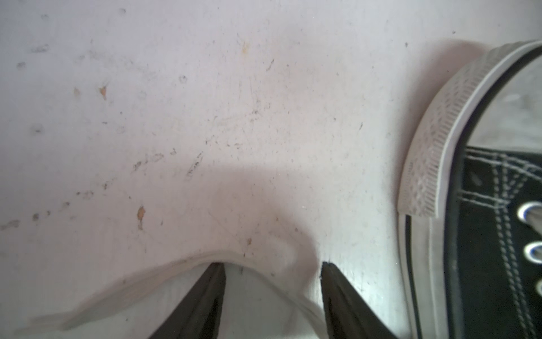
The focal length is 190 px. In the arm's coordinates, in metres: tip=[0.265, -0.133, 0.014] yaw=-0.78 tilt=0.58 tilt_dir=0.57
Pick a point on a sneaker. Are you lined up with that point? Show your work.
Sneaker: at (469, 207)
Where the gripper would land: (270, 268)
Gap right in the picture ≈ 0.086 m
Gap up in the picture ≈ 0.031 m
Picture right, in the arm's axes = (cos(yaw), sin(yaw)) = (cos(-0.78), sin(-0.78)) = (0.711, -0.703)
Picture up, in the arm's axes = (-sin(yaw), cos(yaw)) = (0.703, 0.711)
Move = gap right × picture right + gap up × picture up = 0.086 × (0.711, -0.703) + 0.031 × (0.703, 0.711) = (0.083, -0.038) m
Goal = tip + move = (0.265, -0.133) + (0.083, -0.038) = (0.348, -0.171) m
Length of the move = √(0.083² + (-0.038)²) = 0.091 m
Lined up (within 0.02 m)? 0.091 ≥ 0.02, so no
